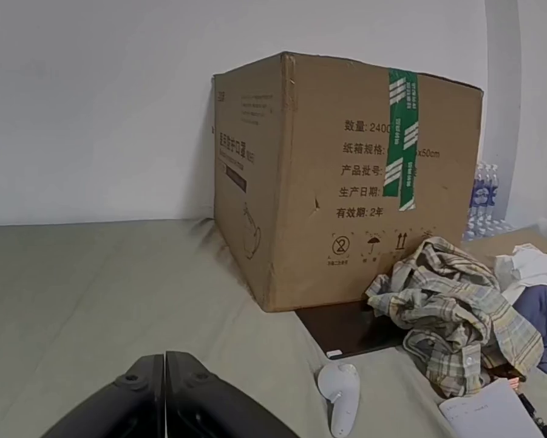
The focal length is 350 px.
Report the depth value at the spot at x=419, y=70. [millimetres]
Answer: Looks like 1354 millimetres.
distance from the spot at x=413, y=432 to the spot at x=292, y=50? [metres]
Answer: Just about 1.150 metres.
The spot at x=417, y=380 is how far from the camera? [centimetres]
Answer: About 53.6 centimetres from the camera.
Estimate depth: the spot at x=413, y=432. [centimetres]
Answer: Close to 43.0 centimetres.
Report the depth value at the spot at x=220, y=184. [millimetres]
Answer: Around 1108 millimetres.
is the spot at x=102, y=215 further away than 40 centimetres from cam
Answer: yes
